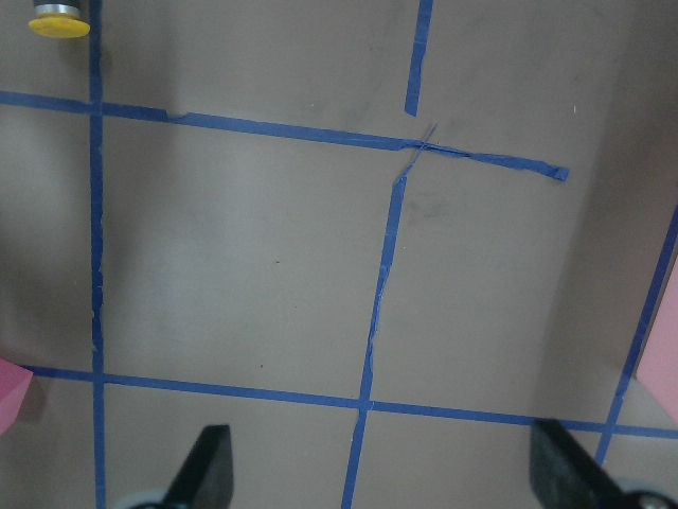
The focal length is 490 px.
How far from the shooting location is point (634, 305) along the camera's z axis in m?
0.435

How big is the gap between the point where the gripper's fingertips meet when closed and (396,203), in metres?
0.268

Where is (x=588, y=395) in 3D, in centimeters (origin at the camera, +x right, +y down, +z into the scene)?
(23.3, 13.0, 46.1)

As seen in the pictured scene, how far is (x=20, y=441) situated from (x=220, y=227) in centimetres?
29.6

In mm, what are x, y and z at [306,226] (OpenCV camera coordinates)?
(-28, -25, 411)

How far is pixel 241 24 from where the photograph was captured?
0.366 metres

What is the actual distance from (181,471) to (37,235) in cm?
36.8

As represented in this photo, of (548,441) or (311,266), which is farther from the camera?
(311,266)

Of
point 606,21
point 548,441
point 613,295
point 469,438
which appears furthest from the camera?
point 469,438

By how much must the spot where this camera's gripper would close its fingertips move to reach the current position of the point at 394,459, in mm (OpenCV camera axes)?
(41, 141, 319)

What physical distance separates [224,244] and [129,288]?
0.093 metres

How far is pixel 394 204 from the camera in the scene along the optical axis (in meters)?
0.407

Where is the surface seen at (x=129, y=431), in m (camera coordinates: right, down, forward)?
(-0.200, 0.166, 0.467)

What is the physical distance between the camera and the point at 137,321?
434 mm

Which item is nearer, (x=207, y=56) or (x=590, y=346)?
(x=207, y=56)

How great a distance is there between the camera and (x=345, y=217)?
410 millimetres

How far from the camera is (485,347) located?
44.5cm

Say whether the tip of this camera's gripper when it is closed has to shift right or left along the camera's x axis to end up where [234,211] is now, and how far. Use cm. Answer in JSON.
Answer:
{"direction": "left", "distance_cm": 10.0}

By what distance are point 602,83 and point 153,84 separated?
34.8cm

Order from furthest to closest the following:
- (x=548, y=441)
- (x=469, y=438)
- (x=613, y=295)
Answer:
(x=469, y=438) > (x=613, y=295) > (x=548, y=441)

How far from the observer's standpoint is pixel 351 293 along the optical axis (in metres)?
0.429

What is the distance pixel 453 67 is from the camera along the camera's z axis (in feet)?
1.236

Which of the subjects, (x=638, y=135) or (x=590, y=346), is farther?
(x=590, y=346)

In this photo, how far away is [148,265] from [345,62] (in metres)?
0.233

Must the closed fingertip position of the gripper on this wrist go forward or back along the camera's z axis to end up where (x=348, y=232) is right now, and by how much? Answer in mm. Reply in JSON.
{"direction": "forward", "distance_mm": 253}

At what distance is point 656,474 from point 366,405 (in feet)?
0.995

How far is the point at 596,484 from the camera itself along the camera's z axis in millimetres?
110
